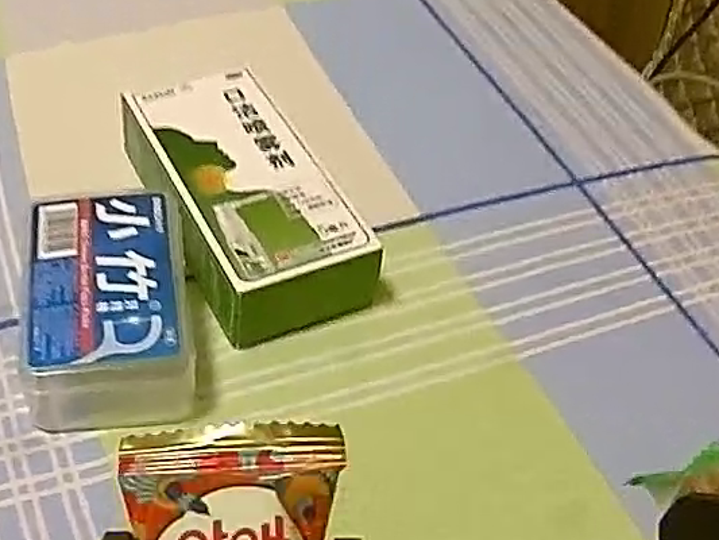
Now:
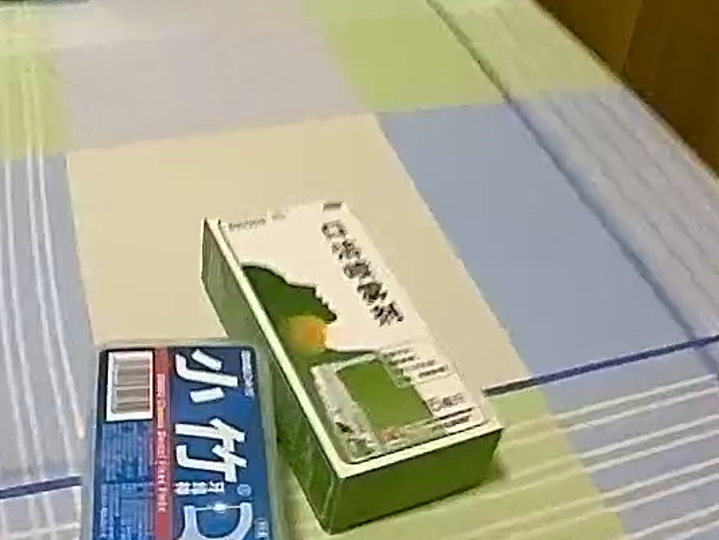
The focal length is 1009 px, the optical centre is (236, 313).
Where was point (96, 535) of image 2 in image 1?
[31, 349]
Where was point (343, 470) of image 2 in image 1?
[240, 287]
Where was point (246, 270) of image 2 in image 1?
[157, 132]
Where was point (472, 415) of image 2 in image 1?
[355, 237]
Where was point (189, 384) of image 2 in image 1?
[107, 225]
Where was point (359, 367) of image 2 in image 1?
[255, 204]
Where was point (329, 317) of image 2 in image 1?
[229, 166]
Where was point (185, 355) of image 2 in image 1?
[104, 203]
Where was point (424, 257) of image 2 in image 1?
[323, 118]
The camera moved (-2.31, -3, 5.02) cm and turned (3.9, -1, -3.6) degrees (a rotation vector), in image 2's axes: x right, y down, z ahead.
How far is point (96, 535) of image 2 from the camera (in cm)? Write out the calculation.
In image 1: (31, 349)
Lens distortion: small
Corrected for the turn = (31, 349) rotated by (-3.9, 1, 3.6) degrees = (44, 405)
Shift in y = 405 - 535 = -130 px
Pixels from centre = 405 - 313 = 92 px
Depth = (focal length × move down - pixels from centre × move ahead) / shift = (1009 × (-3) - 92 × 5.02) / (-130) = (-3027 - 461.84) / (-130) = -3488.84 / (-130) = 26.8 cm
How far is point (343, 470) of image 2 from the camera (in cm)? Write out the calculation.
In image 1: (240, 287)
Lens distortion: small
Corrected for the turn = (240, 287) rotated by (-3.9, 1, 3.6) degrees = (257, 357)
Shift in y = 357 - 470 = -113 px
Pixels from centre = 357 - 313 = 44 px
Depth = (focal length × move down - pixels from centre × move ahead) / shift = (1009 × (-3) - 44 × 5.02) / (-113) = (-3027 - 220.88) / (-113) = -3247.88 / (-113) = 28.7 cm
